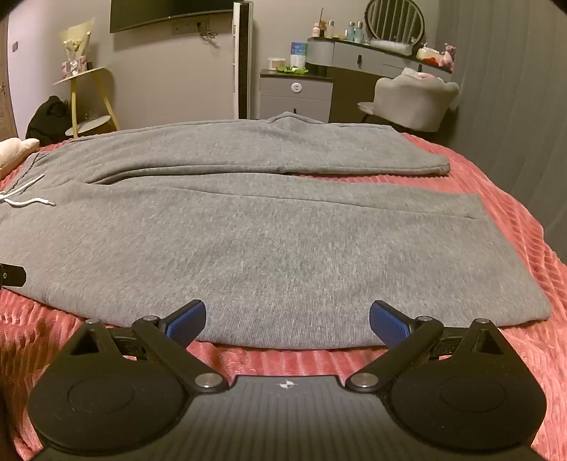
What's the camera's distance to the point at column 383, row 38?
A. 48.4 inches B. 188.5 inches C. 371.8 inches D. 95.5 inches
A
Is the gap between the camera and the point at column 240, row 208 smaller than 6 inches?
A. No B. Yes
A
Compared with the point at column 419, row 98, is the point at column 426, row 175 closer to the camera?
A. No B. Yes
B
